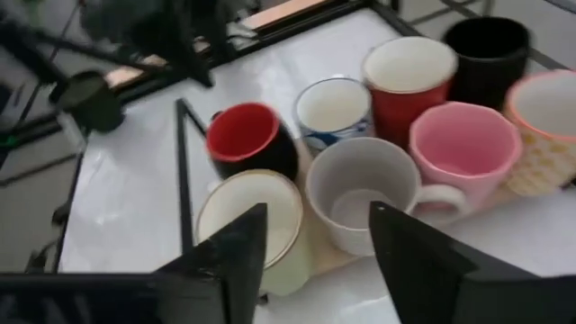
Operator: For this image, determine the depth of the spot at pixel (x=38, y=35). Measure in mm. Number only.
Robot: 545
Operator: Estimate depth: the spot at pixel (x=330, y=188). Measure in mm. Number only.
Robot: 326
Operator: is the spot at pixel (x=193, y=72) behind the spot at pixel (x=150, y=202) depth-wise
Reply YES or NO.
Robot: NO
